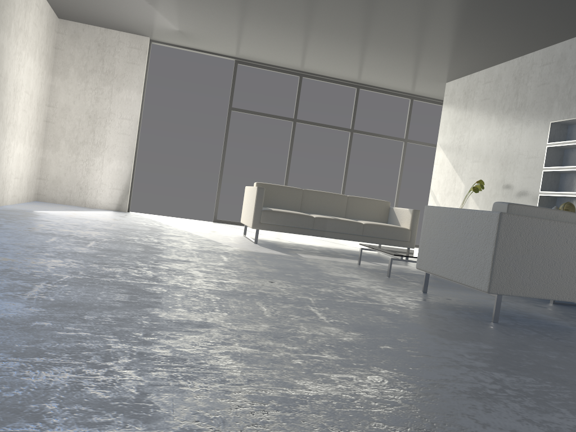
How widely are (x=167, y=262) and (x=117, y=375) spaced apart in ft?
6.35

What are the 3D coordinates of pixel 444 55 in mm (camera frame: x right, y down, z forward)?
(1902, -1950, 6057)

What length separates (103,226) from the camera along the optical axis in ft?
15.6

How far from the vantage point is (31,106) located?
19.8 ft

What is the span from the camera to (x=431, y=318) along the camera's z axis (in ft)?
8.44

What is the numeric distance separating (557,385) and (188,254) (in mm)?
2583

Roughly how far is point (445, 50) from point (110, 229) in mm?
4266

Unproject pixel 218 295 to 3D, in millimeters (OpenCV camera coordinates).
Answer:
(-335, 381, 2402)

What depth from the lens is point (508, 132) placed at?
5.76 m

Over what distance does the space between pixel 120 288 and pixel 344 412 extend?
53.3 inches

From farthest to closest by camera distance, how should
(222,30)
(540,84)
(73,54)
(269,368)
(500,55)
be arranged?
1. (73,54)
2. (222,30)
3. (500,55)
4. (540,84)
5. (269,368)

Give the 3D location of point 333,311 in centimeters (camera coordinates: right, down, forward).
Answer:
(22, 46, 239)

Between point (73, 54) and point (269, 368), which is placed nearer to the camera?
point (269, 368)

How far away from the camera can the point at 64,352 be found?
137 cm

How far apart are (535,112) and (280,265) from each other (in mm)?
3480

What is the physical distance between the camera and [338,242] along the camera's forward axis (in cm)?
704

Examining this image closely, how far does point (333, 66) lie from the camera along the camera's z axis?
7225 mm

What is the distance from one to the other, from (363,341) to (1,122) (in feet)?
15.4

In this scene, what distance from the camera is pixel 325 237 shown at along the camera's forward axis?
5.36 metres

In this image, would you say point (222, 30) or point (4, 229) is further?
point (222, 30)

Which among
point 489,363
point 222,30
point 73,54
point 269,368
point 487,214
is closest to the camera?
point 269,368

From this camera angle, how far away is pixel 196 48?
7.29 metres

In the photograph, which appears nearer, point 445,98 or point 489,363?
point 489,363
